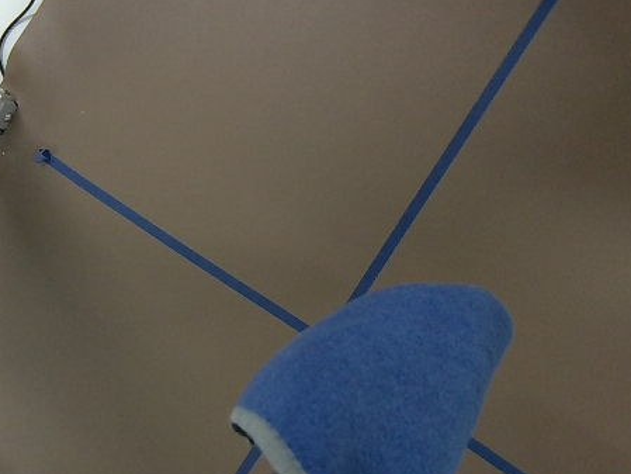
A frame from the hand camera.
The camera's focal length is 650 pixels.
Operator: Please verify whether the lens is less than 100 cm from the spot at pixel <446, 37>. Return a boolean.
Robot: true
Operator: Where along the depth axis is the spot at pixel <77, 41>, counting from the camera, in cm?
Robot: 59.9 cm
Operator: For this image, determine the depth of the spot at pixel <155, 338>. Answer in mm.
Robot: 607 mm
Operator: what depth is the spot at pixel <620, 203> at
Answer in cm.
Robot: 53.0 cm
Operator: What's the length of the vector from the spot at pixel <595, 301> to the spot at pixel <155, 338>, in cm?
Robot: 38.4 cm
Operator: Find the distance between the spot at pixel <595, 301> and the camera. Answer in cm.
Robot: 53.9 cm
